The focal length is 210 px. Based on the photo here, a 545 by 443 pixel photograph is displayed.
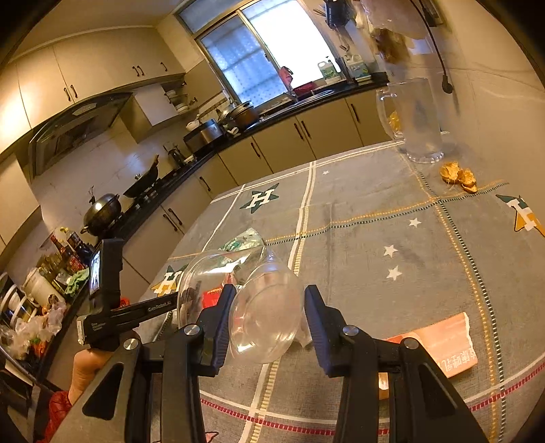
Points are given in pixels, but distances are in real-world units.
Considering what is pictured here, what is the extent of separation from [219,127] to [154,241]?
1144 mm

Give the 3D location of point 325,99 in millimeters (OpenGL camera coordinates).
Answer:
(350, 818, -1190)

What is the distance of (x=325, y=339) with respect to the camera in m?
0.072

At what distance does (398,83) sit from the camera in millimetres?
246

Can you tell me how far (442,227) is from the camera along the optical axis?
184 mm

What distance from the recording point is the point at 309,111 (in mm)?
1265

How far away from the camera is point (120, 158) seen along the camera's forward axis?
1.359 metres

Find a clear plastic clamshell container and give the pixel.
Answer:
(262, 307)

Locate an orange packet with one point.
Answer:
(440, 344)

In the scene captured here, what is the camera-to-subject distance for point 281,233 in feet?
1.082

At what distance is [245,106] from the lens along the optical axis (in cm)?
166.9

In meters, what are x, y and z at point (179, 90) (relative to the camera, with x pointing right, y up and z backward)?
(-0.988, 1.432, -1.770)

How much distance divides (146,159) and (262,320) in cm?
195.5

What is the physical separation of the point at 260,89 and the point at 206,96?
564 millimetres

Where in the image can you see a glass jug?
[417, 119]

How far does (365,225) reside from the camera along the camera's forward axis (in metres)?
0.255

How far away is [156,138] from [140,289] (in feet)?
4.948

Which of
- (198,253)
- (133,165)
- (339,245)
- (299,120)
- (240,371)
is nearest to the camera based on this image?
(240,371)

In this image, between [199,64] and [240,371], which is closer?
[240,371]

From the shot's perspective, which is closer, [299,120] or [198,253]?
[198,253]
